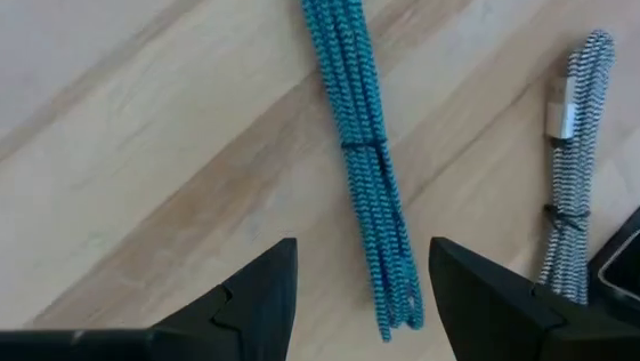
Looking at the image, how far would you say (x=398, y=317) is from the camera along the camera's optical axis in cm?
14.5

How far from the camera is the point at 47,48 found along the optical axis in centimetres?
11.2

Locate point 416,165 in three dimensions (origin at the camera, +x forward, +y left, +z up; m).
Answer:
(0.159, -0.042, 0.007)

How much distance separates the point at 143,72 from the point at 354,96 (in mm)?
71

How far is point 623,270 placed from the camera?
7.70 inches

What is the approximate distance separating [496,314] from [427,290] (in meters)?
0.10

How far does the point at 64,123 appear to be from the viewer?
11.7 centimetres

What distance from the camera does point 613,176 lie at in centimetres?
19.8

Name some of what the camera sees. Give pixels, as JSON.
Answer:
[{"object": "black-and-white braided cable", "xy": [570, 205]}]

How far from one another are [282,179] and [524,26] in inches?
5.12

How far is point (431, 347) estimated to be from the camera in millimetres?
177

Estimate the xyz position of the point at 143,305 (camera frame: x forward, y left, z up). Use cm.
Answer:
(13.3, 6.4, -4.5)

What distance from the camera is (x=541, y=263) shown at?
0.629 feet

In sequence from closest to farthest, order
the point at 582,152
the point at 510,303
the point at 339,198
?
the point at 510,303 < the point at 339,198 < the point at 582,152

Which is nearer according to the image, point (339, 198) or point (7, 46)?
point (7, 46)

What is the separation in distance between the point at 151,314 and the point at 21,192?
58 mm

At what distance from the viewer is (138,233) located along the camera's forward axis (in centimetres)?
12.9

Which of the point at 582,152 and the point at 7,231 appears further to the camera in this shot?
the point at 582,152
